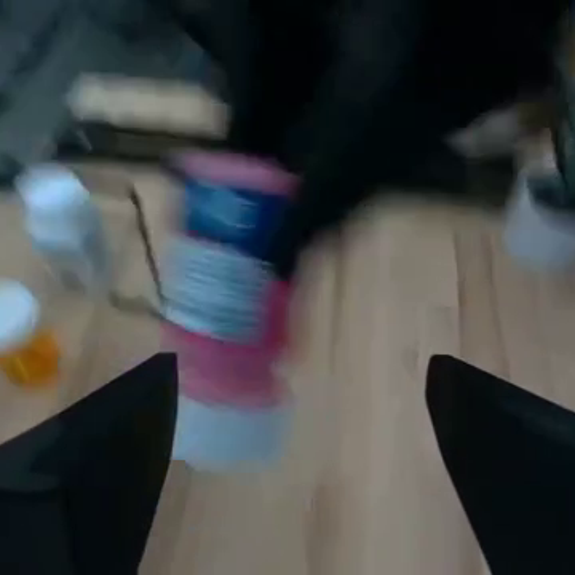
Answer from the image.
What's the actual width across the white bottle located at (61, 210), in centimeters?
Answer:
5.0 cm wide.
